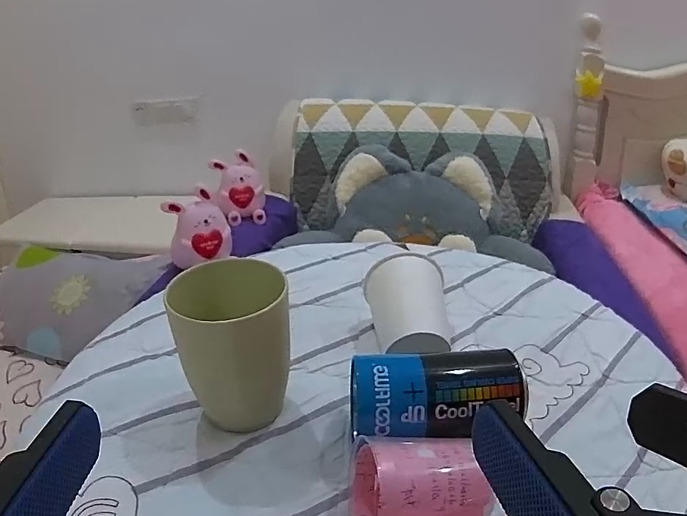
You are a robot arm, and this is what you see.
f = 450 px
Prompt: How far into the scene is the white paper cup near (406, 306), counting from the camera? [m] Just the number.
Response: 0.333

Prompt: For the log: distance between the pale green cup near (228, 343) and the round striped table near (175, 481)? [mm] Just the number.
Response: 100

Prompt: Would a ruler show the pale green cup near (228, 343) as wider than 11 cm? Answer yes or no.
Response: no

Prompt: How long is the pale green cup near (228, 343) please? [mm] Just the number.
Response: 121

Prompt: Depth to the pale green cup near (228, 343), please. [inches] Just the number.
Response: 10.0

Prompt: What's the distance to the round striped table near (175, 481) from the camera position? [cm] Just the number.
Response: 26.0

